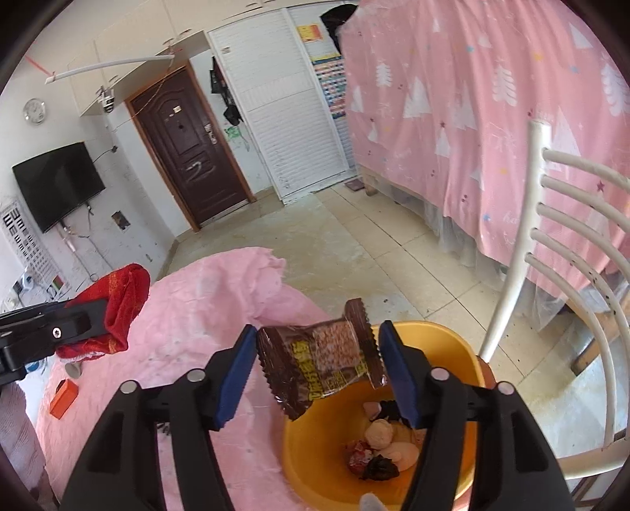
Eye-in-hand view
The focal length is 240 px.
| the surface at <293, 378> or the yellow bin near <468, 357> farther away | the yellow bin near <468, 357> |
| Euclidean the brown snack wrapper near <321, 360>–the surface at <233, 238> | 8 ft |
| camera range to the surface at <414, 283> | 4 ft |
| relative depth the surface at <297, 139> wrt the brown snack wrapper near <321, 360> | 6 ft |
